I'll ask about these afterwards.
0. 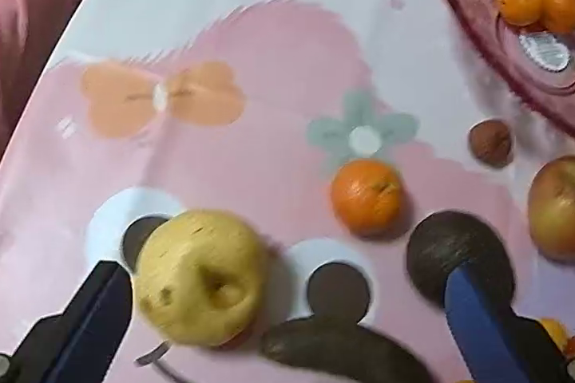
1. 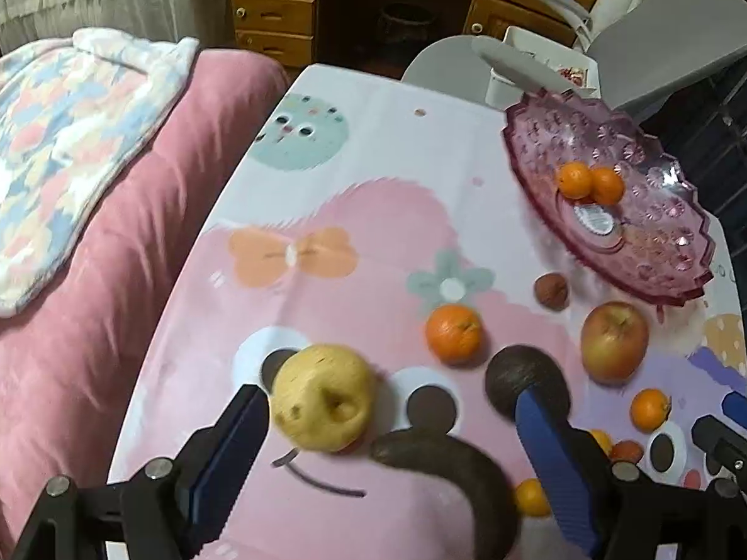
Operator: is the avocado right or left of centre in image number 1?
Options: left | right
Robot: right
